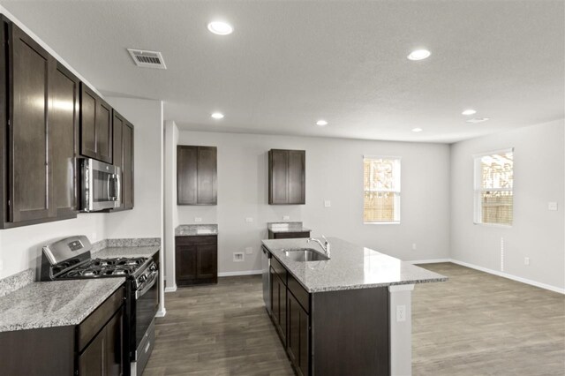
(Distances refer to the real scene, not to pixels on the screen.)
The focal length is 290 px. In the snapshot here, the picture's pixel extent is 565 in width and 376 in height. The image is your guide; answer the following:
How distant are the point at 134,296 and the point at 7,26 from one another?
188cm

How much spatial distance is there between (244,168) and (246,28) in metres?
3.72

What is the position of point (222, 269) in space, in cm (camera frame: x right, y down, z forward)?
(-112, 154, 556)

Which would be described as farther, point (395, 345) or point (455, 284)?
point (455, 284)

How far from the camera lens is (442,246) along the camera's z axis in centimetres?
675

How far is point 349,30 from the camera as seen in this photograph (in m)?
2.09

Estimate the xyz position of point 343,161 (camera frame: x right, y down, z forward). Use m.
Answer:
(1.30, -0.55, 6.23)

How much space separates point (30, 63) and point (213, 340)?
2.80 metres

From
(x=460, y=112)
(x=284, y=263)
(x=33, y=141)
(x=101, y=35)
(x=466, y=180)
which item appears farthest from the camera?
(x=466, y=180)

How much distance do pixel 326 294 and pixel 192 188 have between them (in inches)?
144

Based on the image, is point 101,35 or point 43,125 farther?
point 101,35

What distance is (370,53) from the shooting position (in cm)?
244

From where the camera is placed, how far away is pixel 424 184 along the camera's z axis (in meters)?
6.66

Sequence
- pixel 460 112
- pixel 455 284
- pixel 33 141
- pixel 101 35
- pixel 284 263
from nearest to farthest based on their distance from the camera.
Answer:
pixel 33 141, pixel 101 35, pixel 284 263, pixel 460 112, pixel 455 284

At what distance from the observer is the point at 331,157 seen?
6176 mm

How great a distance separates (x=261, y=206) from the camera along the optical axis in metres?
5.76

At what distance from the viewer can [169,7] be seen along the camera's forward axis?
1836 millimetres

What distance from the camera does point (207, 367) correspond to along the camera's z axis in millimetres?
2613

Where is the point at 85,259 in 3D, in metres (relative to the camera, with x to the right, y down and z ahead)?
(-1.84, 0.66, 2.75)

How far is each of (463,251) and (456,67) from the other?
5.02 m

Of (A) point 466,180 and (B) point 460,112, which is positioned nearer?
(B) point 460,112

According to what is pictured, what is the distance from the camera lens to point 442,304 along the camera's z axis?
410 centimetres

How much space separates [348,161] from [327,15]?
453 cm
